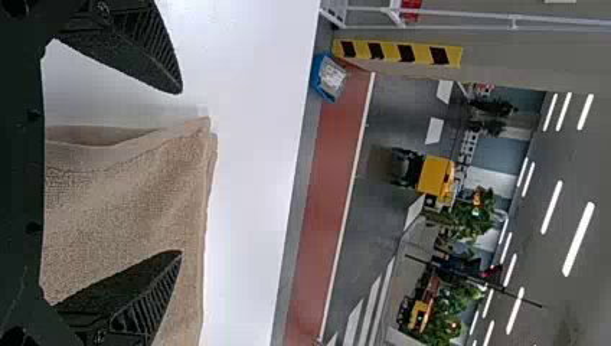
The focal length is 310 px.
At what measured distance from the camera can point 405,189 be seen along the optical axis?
18.616 feet

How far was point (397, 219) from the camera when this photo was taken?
5748 mm

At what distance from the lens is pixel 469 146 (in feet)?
45.022

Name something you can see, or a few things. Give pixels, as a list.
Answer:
- towel (137, 208)

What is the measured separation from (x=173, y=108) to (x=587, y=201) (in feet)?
22.202

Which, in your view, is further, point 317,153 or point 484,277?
point 484,277

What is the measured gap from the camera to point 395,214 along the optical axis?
5.444 meters

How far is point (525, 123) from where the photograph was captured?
12737 millimetres

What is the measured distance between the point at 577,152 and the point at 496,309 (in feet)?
19.030

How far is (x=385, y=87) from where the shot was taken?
326.2cm

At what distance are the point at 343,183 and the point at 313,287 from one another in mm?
1007

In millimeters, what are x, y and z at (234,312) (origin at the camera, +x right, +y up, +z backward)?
(-99, -193, -428)

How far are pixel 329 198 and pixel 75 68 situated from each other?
252.8cm

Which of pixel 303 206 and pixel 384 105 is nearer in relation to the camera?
pixel 303 206

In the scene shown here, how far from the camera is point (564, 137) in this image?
7662mm

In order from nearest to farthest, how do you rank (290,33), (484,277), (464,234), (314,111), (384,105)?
(290,33)
(314,111)
(384,105)
(484,277)
(464,234)

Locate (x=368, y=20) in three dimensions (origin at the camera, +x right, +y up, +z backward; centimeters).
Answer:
(38.0, 91.9, -189.2)

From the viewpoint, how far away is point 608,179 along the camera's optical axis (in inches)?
177.45
